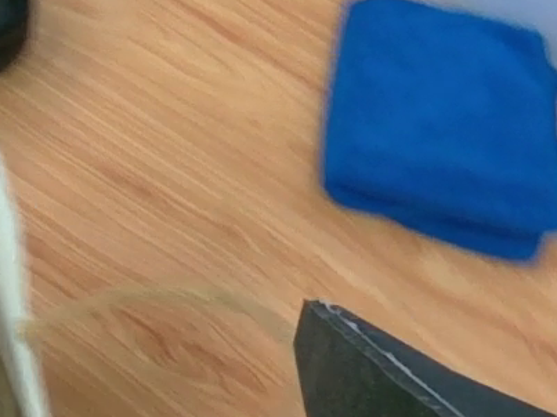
[request] depth from camera for pixel 536,205
Use cm.
[reply] 61.6 centimetres
[request] Distance of pixel 83,318 from the lens? Use cm.
[reply] 54.1 centimetres
[request] depth from camera for pixel 319,278
Use cm.
[reply] 59.2 centimetres
[request] what is distance of pixel 530,4 to the camera
Use cm.
[reply] 66.8 centimetres
[request] distance from camera to pixel 452,229? Use cm.
[reply] 61.7 centimetres
[request] Compute the depth of pixel 393,122 in camera coordinates. Use cm.
[reply] 61.9 centimetres
